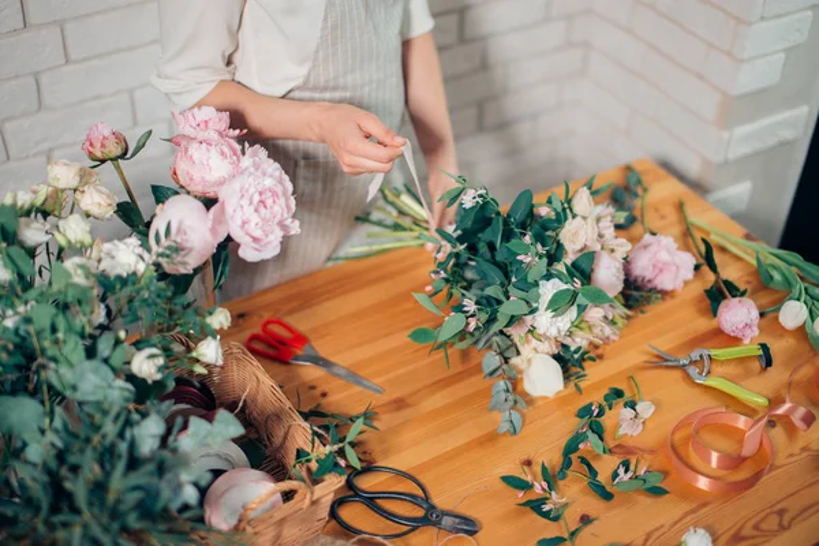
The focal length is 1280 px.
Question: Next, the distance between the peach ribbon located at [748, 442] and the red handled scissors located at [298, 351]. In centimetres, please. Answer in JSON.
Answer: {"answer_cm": 56.8}

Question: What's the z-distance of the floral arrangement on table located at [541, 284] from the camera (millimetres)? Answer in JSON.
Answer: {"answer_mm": 1547}

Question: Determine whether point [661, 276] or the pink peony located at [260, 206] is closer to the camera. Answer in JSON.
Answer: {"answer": "pink peony located at [260, 206]"}

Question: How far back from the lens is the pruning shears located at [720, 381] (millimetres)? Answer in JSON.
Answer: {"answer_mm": 1601}

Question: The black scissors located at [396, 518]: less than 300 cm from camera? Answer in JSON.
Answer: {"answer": true}

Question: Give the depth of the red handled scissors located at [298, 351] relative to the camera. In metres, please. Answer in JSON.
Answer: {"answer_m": 1.650}

